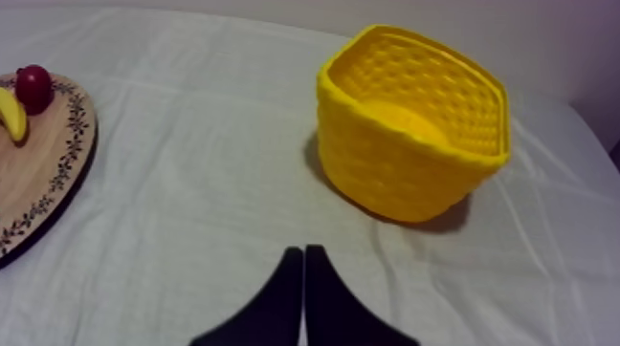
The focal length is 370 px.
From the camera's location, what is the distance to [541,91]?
0.640 meters

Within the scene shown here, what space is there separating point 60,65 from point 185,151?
255mm

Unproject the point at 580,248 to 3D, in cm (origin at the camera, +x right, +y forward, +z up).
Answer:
(33.2, 36.3, -9.5)

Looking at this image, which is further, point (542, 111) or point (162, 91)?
point (542, 111)

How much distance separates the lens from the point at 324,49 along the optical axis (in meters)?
0.541

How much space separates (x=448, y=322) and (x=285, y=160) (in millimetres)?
214

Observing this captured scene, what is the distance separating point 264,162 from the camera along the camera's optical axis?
1.169ft

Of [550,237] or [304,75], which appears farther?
[304,75]

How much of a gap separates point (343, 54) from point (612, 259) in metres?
0.435

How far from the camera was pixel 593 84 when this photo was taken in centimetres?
61.8

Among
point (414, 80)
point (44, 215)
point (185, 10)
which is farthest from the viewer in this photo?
point (185, 10)

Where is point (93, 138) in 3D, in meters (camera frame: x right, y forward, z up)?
(-0.209, 0.313, 0.033)

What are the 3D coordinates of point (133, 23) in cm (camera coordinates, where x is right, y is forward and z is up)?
(-27.8, 50.2, 23.4)

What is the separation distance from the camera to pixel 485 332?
10.72 inches

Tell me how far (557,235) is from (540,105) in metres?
0.336

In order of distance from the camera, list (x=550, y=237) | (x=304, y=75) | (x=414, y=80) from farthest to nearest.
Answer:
(x=304, y=75) > (x=414, y=80) > (x=550, y=237)

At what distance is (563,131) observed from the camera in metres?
0.555

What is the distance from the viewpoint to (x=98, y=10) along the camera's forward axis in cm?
51.9

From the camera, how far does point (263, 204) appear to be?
32.2 cm

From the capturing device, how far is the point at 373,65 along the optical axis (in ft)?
1.394

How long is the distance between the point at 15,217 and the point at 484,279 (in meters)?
0.421

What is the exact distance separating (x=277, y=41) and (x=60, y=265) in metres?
0.423
